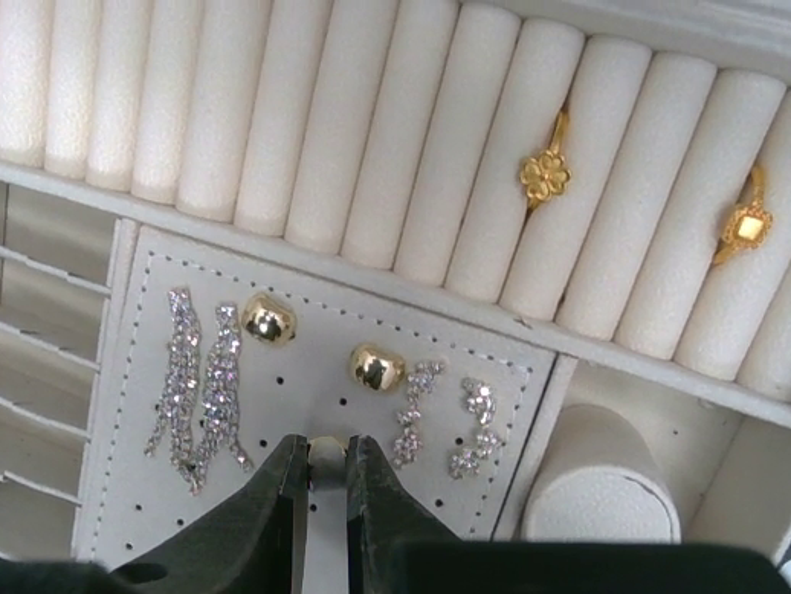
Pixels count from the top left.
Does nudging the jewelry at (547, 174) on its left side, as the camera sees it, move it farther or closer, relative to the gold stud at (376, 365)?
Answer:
farther
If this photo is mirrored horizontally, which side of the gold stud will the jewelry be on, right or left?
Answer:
left
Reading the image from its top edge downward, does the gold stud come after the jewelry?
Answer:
yes
